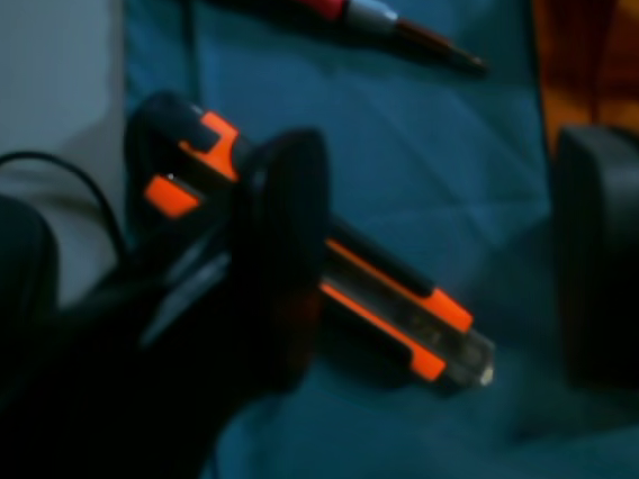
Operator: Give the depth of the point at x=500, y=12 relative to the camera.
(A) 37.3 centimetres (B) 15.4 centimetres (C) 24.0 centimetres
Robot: (C)
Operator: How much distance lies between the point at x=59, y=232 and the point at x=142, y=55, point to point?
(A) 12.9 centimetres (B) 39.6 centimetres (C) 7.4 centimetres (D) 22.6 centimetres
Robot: (C)
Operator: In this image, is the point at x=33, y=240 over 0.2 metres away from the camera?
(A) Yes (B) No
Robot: (A)
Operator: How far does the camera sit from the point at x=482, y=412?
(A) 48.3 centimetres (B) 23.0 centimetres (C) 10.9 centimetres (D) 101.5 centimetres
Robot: (B)
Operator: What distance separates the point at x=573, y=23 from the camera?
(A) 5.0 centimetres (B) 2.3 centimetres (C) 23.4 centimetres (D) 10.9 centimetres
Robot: (C)
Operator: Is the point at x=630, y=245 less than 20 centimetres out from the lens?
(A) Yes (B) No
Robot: (A)
